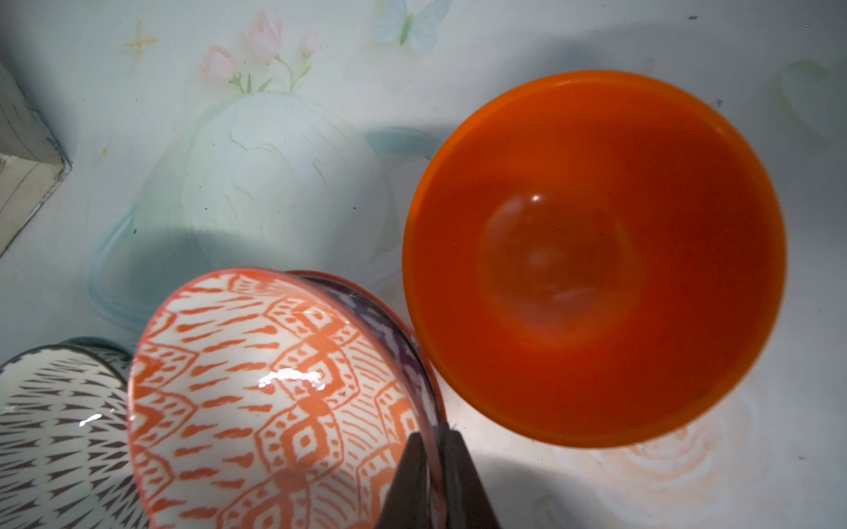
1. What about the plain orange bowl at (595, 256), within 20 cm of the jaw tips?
yes
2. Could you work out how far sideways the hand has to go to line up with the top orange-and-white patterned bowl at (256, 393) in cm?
7.7 cm left, roughly.
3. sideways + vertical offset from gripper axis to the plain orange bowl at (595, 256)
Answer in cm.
It's 7.6 cm right and 3.4 cm up in the gripper's frame.
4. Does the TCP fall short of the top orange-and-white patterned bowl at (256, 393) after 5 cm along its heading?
no
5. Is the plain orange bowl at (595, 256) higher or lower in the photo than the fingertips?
The plain orange bowl at (595, 256) is higher in the photo.
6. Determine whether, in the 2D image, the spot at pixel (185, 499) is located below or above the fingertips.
The spot at pixel (185, 499) appears below the fingertips in the 2D image.
